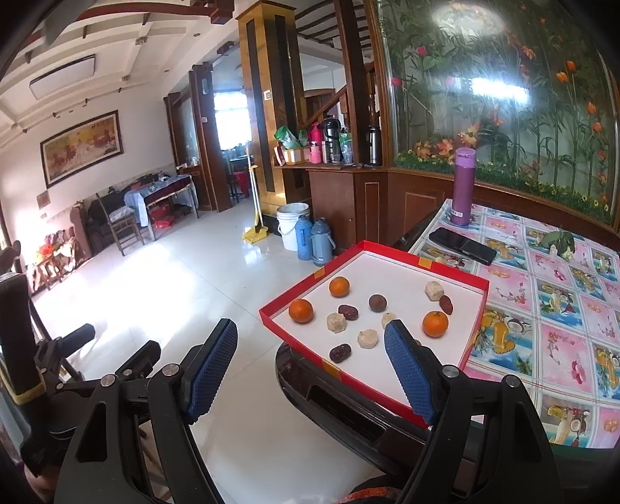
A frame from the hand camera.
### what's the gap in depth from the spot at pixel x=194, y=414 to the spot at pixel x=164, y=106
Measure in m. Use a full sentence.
The additional distance from the camera to the spot at pixel x=164, y=106, beyond the spot at pixel x=194, y=414, is 3.53 m.

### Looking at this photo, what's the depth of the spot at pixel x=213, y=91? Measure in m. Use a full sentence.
The z-distance from the camera to the spot at pixel x=213, y=91 is 2.84 m.

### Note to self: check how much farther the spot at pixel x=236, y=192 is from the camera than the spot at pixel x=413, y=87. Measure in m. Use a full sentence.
From the camera, the spot at pixel x=236, y=192 is more distant than the spot at pixel x=413, y=87 by 2.78 m.

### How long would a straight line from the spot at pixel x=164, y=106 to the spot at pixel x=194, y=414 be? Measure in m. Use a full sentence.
Measured point to point, the spot at pixel x=164, y=106 and the spot at pixel x=194, y=414 are 5.69 m apart.

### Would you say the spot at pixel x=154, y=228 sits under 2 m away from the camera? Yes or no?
no

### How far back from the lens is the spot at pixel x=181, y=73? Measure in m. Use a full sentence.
Looking through the camera, the spot at pixel x=181, y=73 is about 2.71 m away.

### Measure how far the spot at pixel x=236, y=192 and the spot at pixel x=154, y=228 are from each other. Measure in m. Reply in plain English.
Straight-line distance, the spot at pixel x=236, y=192 to the spot at pixel x=154, y=228: 1.57 m.

